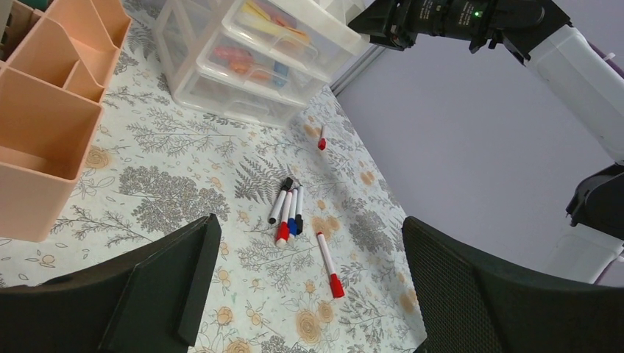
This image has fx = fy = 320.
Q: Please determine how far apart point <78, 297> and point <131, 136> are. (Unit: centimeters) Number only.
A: 36.3
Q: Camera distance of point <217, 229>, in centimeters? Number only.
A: 14.9
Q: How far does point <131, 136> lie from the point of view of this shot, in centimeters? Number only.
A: 37.2
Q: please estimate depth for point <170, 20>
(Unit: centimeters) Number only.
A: 48.0
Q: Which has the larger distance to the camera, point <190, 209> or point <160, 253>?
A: point <190, 209>
